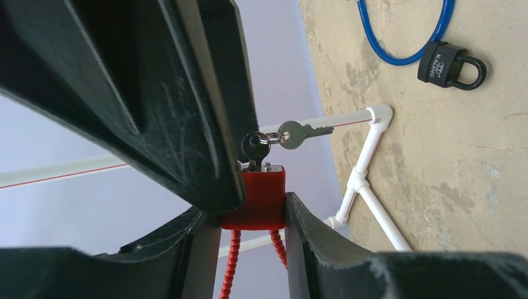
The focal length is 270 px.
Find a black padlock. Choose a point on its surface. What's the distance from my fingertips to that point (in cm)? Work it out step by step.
Where the fingertips would meet: pixel (253, 195), depth ≈ 14.8 cm
Black padlock: pixel (444, 58), depth ≈ 35.7 cm
Forward = object depth − fingertip depth = 35.7 − 14.8 = 20.9 cm
Right of the fingertips ≈ 24.6 cm
Down from the fingertips ≈ -14.9 cm
Straight-line distance = √(forward² + right² + down²) = √(20.9² + 24.6² + (-14.9)²) = 35.6 cm
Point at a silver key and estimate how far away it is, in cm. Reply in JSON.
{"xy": [297, 132], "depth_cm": 13.8}
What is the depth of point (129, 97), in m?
0.072
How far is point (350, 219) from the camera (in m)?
0.747
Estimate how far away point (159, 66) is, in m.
0.070
